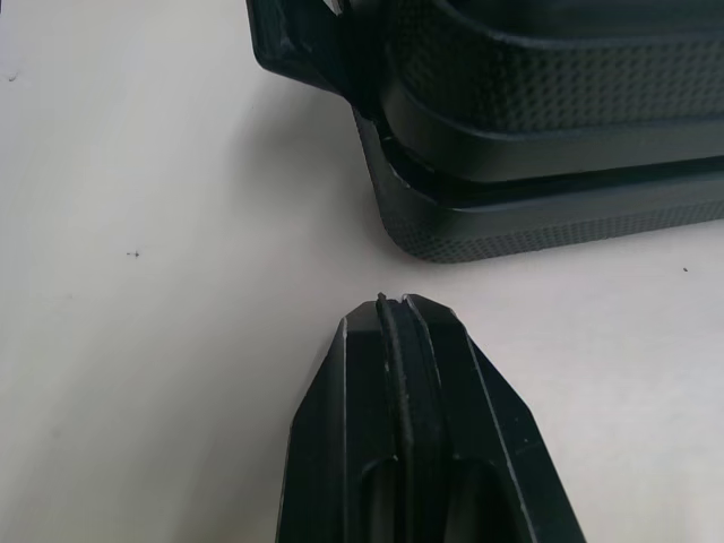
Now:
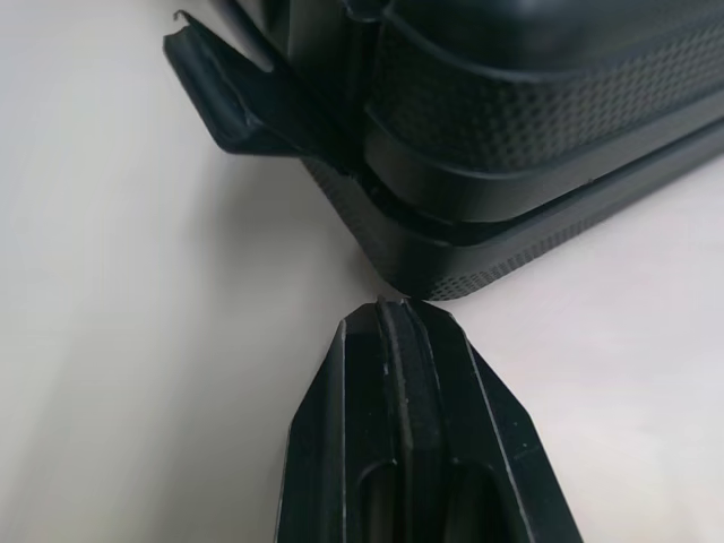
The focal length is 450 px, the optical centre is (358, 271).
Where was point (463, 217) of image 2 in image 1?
on the gripper
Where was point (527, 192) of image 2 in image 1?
on the gripper
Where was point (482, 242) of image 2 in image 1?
on the gripper
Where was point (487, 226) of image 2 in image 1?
on the gripper
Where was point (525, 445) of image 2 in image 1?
on the gripper
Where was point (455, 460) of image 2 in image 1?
on the gripper
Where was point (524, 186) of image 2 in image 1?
on the gripper
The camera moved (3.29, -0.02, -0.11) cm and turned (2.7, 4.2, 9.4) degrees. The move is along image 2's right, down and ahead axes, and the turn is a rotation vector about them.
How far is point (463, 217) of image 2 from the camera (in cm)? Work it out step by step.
Match in image 1: it moves with the camera, so can't triangulate
Estimated depth ≈ 6.7 cm
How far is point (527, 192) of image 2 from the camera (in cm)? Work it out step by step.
Match in image 1: it moves with the camera, so can't triangulate
Estimated depth ≈ 6.4 cm
